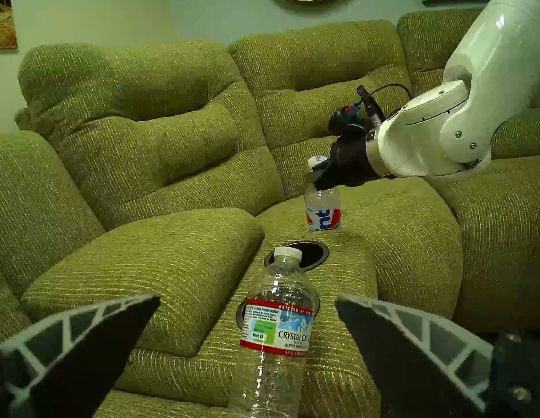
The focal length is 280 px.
Report the depth value at point column 344, row 209.
79.3 centimeters.
how far away is point column 270, row 350 from the camera in this shot
21.4 centimeters.
Is it the case that the upright bottle @ column 323, row 205 is closer to the camera than point column 177, row 0? (yes/no)
Yes.
camera to point column 234, row 193 distance pls
88.1 centimeters.
point column 34, row 91 further from lens than point column 336, row 355
(yes/no)
Yes.
the depth at point column 96, row 233?
65.3 centimeters.
What's the straight distance from the upright bottle @ column 323, row 205 over to point column 177, row 0?
186.9 centimeters.
